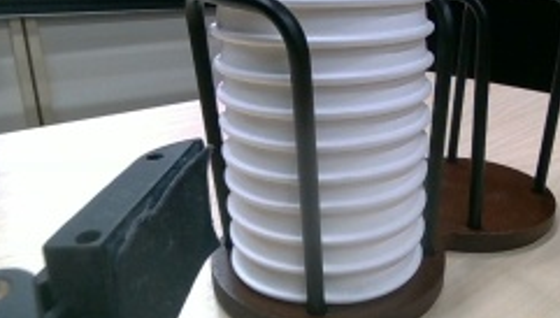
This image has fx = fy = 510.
Is the spot at pixel (284,307) out past 20 in from the camera? Answer in JSON. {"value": false}
Estimate, in the real 3D scene, the distance from the spot at pixel (66,282) to the spot at pixel (517,61). Measure in inches. Roughly is fine. Answer in JSON. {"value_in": 53}
Which is further off, the spot at pixel (203,22) or the spot at pixel (321,112)? Answer in JSON. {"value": "spot at pixel (203,22)"}
the camera and the spot at pixel (503,24) more than 82 in apart? Answer in JSON. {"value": false}
What's the camera's distance to the spot at pixel (66,282), in inches? Roughly is fine. Answer in JSON. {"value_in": 3}
